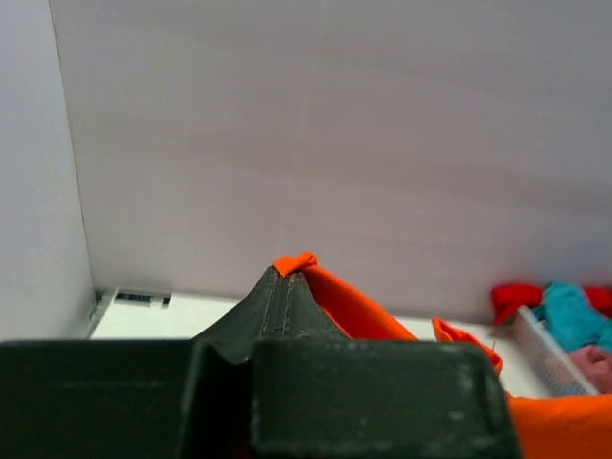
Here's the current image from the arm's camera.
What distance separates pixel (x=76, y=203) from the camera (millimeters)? 690 millimeters
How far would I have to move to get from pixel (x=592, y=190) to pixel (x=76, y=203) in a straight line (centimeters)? 99.2 centimeters
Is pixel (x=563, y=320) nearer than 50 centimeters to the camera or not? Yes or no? no
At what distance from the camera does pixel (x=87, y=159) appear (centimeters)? 66.3 centimeters
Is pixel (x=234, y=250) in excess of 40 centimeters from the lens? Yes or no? yes
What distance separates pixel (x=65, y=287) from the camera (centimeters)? 67.2 centimeters
